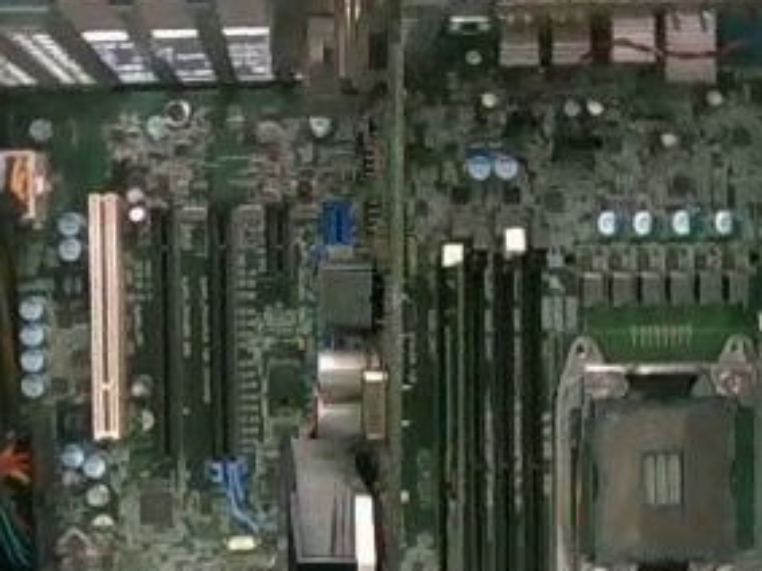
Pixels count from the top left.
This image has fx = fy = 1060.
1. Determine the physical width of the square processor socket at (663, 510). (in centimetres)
5.0 cm
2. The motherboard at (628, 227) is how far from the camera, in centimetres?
37.8 cm
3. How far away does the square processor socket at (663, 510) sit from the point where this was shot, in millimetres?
380 mm
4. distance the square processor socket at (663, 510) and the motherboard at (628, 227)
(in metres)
0.102 m
